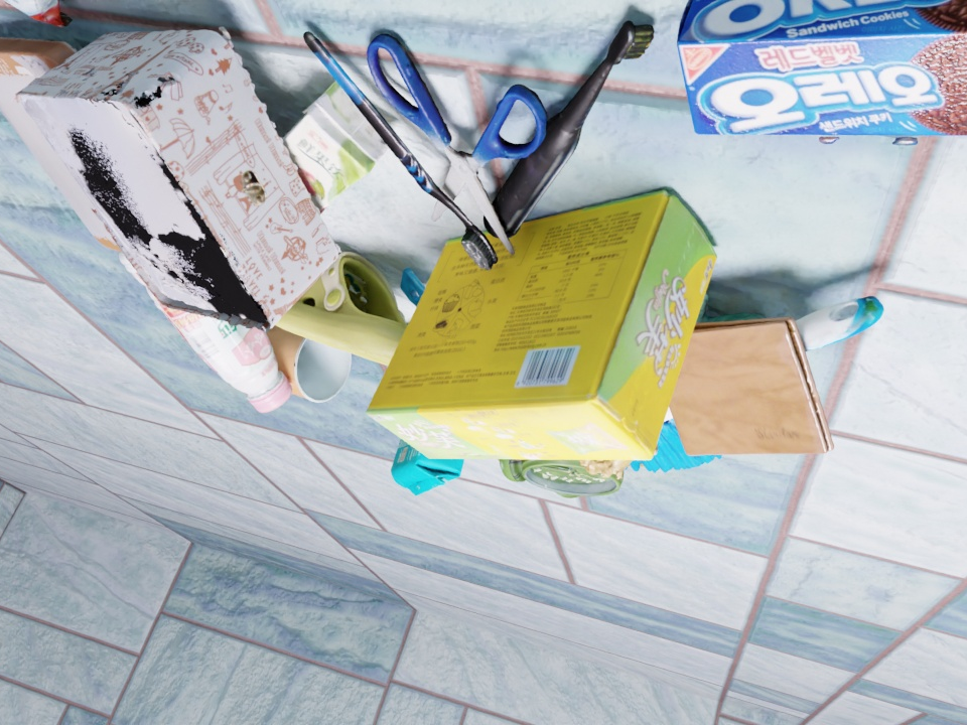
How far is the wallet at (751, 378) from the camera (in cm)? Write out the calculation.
Edges: (669, 409), (823, 409)
Physical size across the line of sight ~ 10.4 cm
Size in the image = 823 - 669 = 154 px
Focal length ~ 920 px
Depth = focal length * physical size / size in the image = 920 * 10.4 / 154 = 62.1 cm
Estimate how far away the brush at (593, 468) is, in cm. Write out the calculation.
Edges: (402, 271), (673, 422)
Physical size across the line of sight ~ 24.7 cm
Size in the image = sqrt((673 - 402)**2 + (422 - 271)**2) = 310 px
Depth = focal length * physical size / size in the image = 920 * 24.7 / 310 = 73.3 cm
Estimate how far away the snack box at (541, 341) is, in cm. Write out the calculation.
Edges: (369, 414), (711, 238)
Physical size across the line of sight ~ 25.7 cm
Size in the image = sqrt((711 - 369)**2 + (414 - 238)**2) = 385 px
Depth = focal length * physical size / size in the image = 920 * 25.7 / 385 = 61.4 cm
